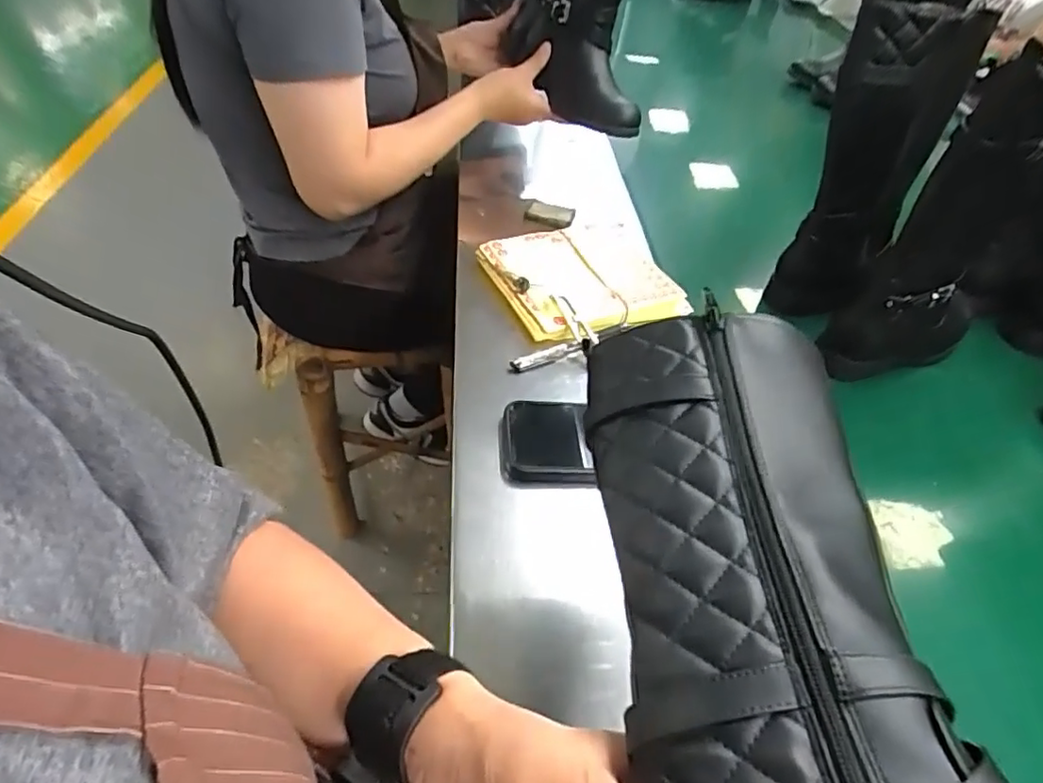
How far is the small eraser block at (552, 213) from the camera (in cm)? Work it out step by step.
Endpoints: (526, 209), (573, 221)
Physical size ≈ 6.4 cm
Size in pixels = √((573 − 526)² + (221 − 209)²) = 49 px
Focal length ≈ 610 px
Distance = focal length × physical size / size in pixels = 610 × 6.4 / 49 = 79.7 cm
